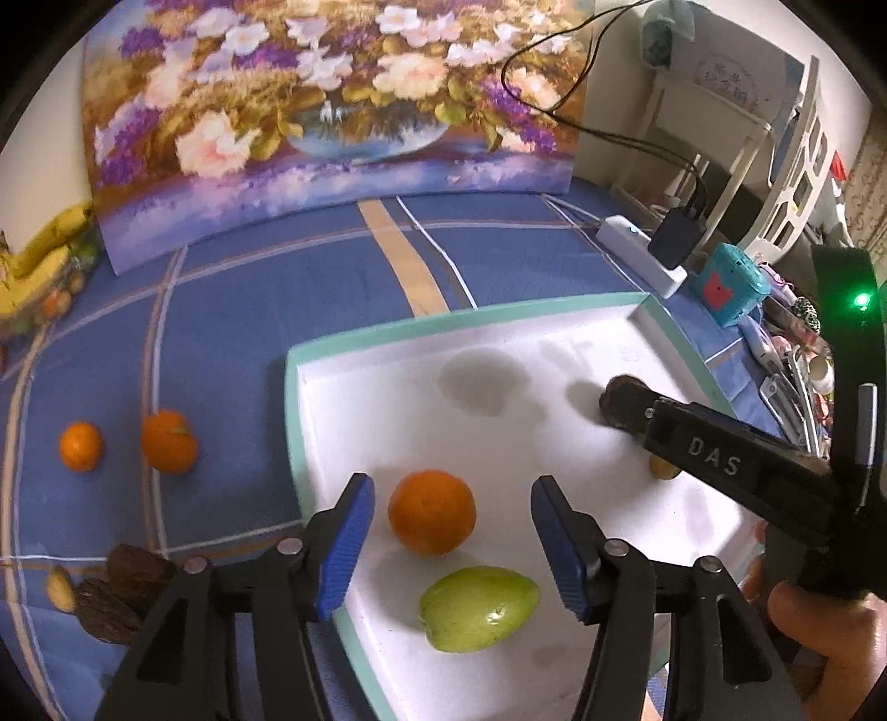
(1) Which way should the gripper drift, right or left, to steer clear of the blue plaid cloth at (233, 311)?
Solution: Right
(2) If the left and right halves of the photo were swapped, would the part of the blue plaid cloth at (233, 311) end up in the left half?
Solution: No
